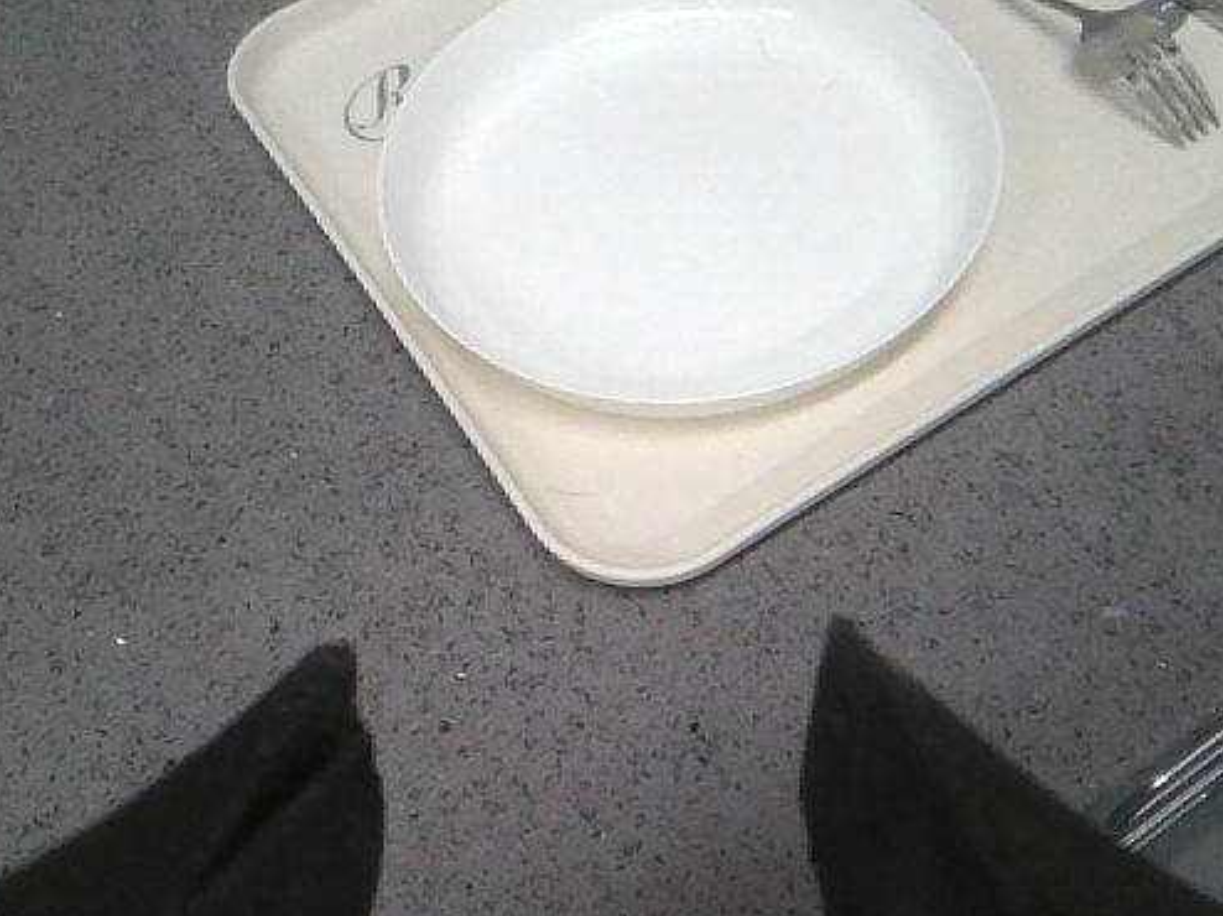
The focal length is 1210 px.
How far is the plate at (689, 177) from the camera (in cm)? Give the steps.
Actual span ≈ 18.2 cm
Opposite edges: (380, 183), (998, 183)
Span in pixels = 998 - 380 = 618 px
Distance from the camera = focal length * actual span / span in pixels = 1210 * 18.2 / 618 = 35.6 cm
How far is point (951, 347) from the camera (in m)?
0.335
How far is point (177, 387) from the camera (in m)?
0.361
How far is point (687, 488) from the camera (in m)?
0.320
